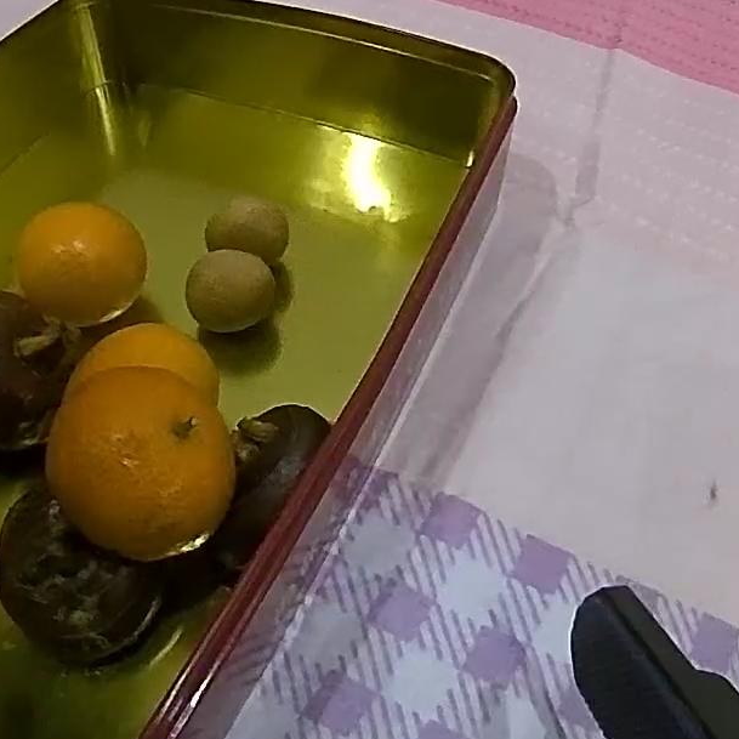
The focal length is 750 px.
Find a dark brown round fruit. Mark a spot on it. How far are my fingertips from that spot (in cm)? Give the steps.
Where the fingertips would meet: pixel (266, 588), depth ≈ 12.9 cm
Dark brown round fruit: pixel (274, 443), depth ≈ 15.7 cm
Ahead = object depth − fingertip depth = 15.7 − 12.9 = 2.8 cm
Right of the fingertips ≈ 0.2 cm
Down from the fingertips ≈ -2.4 cm
Total distance = √(ahead² + right² + down²) = √(2.8² + 0.2² + (-2.4)²) = 3.7 cm
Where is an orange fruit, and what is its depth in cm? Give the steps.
Pixel: (140, 465)
Edge pixels: (85, 385), (201, 542)
Size in the image = √((201 − 85)² + (542 − 385)²) = 195 px
Actual size ≈ 3.7 cm
Distance = focal length × actual size / size in the image = 750 × 3.7 / 195 = 14.2 cm
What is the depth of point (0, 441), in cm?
17.2
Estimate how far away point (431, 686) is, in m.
0.153
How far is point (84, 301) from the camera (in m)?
0.198
